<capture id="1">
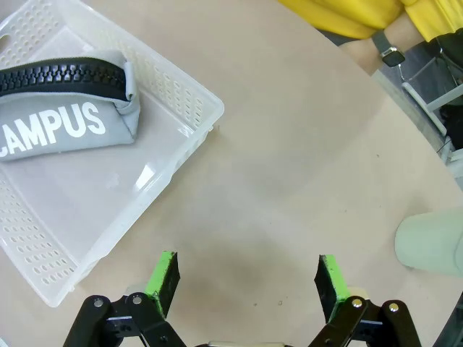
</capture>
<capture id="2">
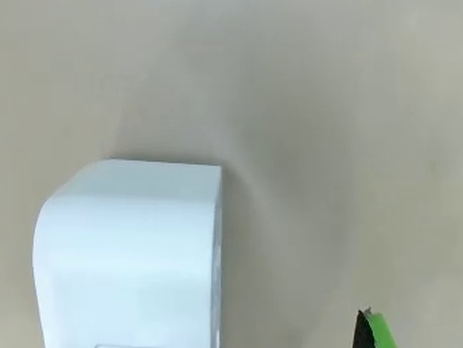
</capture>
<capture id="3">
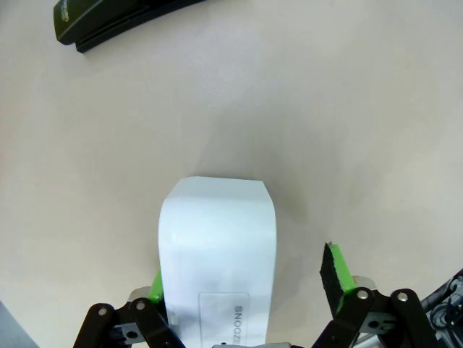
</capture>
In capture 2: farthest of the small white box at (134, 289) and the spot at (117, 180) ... the spot at (117, 180)
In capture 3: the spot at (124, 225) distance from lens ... 175mm
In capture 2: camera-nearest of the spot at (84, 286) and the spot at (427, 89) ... the spot at (84, 286)
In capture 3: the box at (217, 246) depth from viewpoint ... 94mm
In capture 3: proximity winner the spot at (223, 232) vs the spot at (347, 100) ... the spot at (223, 232)
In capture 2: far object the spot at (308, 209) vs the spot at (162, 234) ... the spot at (308, 209)
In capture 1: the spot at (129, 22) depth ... 292mm
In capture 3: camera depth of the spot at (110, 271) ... 185mm
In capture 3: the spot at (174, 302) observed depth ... 99mm
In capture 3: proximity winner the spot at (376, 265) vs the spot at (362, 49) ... the spot at (362, 49)
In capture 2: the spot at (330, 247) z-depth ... 192mm
